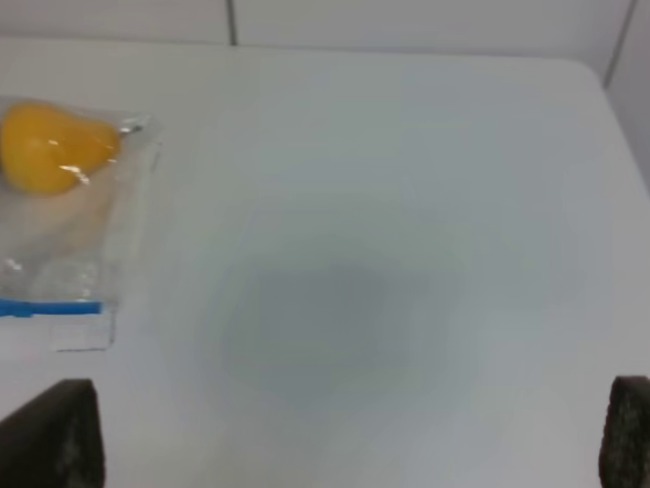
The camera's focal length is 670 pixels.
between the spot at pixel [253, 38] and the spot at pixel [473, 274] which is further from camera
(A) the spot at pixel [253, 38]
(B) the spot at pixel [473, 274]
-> (A) the spot at pixel [253, 38]
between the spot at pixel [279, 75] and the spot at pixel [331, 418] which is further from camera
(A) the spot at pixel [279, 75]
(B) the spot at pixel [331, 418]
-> (A) the spot at pixel [279, 75]
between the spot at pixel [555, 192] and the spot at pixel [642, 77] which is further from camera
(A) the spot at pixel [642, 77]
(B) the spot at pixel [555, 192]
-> (A) the spot at pixel [642, 77]
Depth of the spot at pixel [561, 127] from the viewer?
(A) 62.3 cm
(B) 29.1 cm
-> (A) 62.3 cm
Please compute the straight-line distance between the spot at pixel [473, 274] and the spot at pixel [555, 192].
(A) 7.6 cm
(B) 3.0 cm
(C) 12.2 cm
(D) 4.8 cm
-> (C) 12.2 cm
